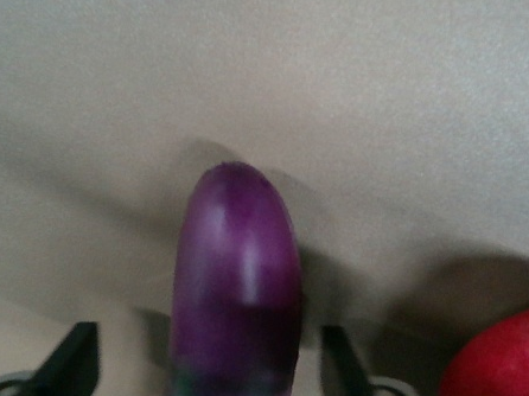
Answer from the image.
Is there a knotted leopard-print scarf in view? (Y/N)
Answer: N.
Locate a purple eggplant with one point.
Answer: column 237, row 288
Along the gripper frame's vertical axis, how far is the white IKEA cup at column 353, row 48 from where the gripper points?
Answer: I don't see a white IKEA cup.
